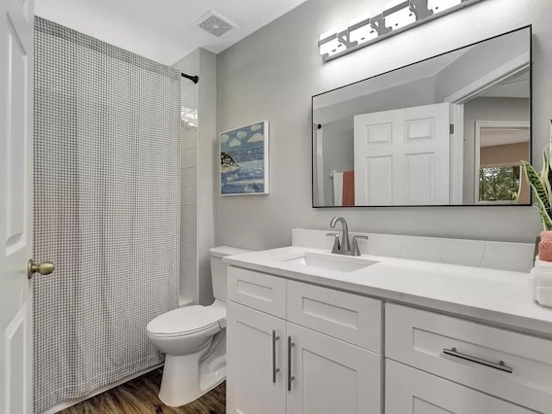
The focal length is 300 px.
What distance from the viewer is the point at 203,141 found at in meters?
2.44

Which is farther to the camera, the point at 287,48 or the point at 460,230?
the point at 287,48

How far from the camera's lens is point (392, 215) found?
1527 mm

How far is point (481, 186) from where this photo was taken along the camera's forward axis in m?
1.24

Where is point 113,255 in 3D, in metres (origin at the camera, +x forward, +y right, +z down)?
(1.83, -0.99, 0.29)

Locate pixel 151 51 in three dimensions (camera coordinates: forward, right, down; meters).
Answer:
(2.55, -1.06, -1.31)

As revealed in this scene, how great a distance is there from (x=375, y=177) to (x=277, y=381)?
106 centimetres

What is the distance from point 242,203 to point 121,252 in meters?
0.87

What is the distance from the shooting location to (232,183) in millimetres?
2316

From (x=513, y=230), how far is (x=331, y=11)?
4.93 ft

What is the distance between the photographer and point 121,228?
6.12ft

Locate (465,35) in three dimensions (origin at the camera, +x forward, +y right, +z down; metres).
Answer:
(1.30, 0.83, -0.75)

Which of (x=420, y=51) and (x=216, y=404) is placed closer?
(x=420, y=51)

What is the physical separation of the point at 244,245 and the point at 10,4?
5.88 ft

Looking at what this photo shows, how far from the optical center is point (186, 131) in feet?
8.28

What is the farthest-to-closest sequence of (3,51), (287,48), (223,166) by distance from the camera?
1. (223,166)
2. (287,48)
3. (3,51)

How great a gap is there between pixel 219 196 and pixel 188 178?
30cm

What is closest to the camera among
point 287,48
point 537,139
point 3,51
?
point 3,51

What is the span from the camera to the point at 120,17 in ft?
6.81

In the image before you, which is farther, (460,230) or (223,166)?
(223,166)

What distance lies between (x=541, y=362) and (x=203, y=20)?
2420 millimetres

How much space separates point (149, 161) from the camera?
198 centimetres

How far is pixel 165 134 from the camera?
6.79 feet
